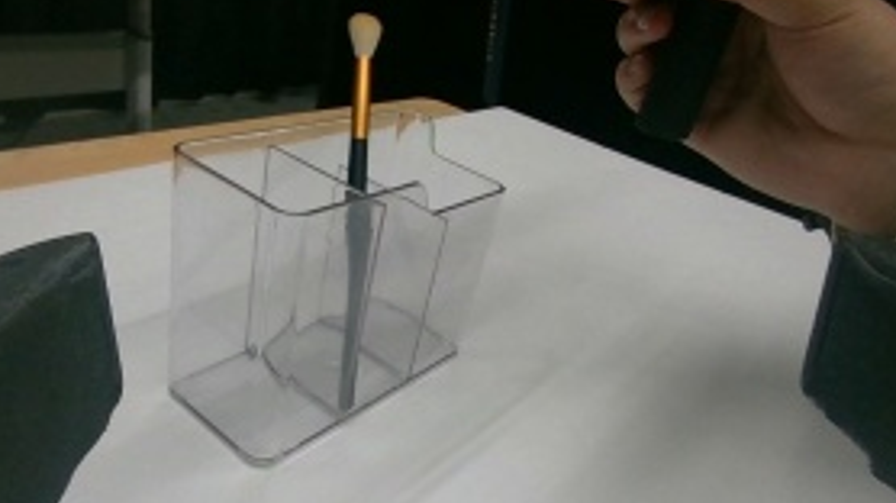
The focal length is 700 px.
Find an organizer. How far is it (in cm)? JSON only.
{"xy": [323, 272], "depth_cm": 22.6}
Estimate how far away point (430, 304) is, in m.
0.294
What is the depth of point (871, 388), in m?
0.077
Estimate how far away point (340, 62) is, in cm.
162.6
